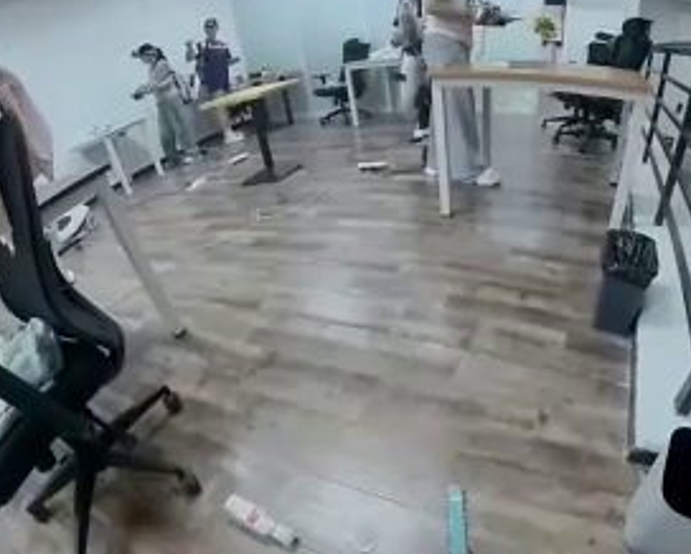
- Given 0.44 metres, is pixel [631, 540] nearer the camera than that? True or false?
= False.
- Depth estimate for pixel [229, 458], please. I need it in m. No need to be exact. Number only.
= 1.1
- Which is nearer to the camera, would you say: pixel [600, 128] or pixel [516, 196]?
= pixel [516, 196]
- How far does the camera sit from pixel [471, 128]? I need it in m. No need to be exact. Number only.
= 2.5
